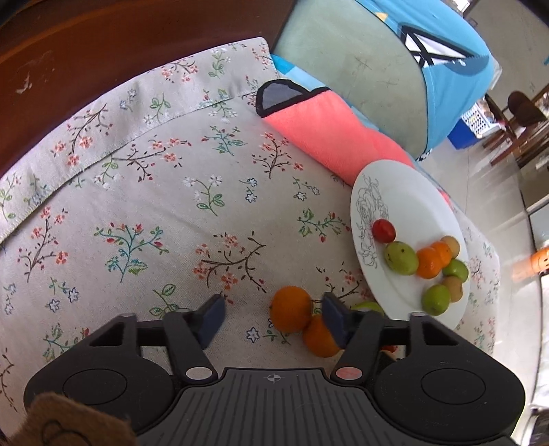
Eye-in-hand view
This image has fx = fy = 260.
### In three-dimensional space, how far apart are the orange near x=291, y=309 and the point at x=275, y=32? Tell me briefly.
Around 40.0 cm, point to point.

### From this vantage point, how far off is the orange near x=291, y=309? Tell me briefly.
Close to 16.3 cm.

### Estimate how far from the lens the point at x=242, y=117 is. Tell me briefly.
About 25.0 cm from the camera.

### Please report the distance between the lens and the point at x=217, y=57. Tell me briefly.
That's 23.5 cm.

### So which is further, the point at x=275, y=32 or the point at x=141, y=94? Tell me briefly.
The point at x=275, y=32.

### Next, the distance between the point at x=217, y=57 and the point at x=343, y=371. Tell me briefly.
Roughly 30.9 cm.

